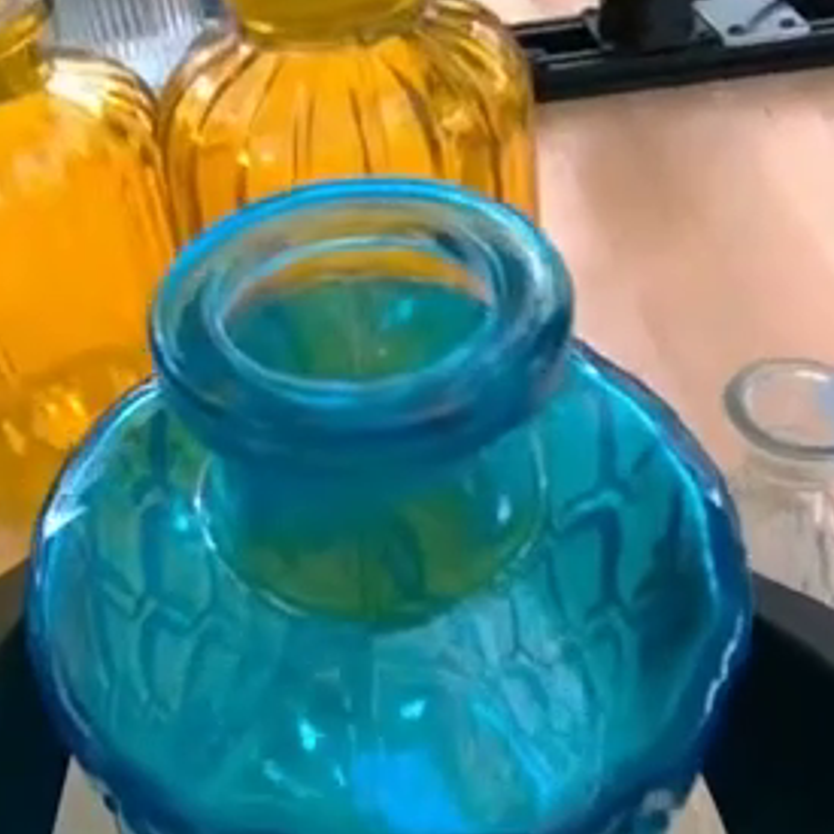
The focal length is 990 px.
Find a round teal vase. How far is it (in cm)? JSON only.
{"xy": [380, 580], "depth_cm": 8.2}
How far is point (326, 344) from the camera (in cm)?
9.0
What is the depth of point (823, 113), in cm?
54.3
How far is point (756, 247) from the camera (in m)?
0.470
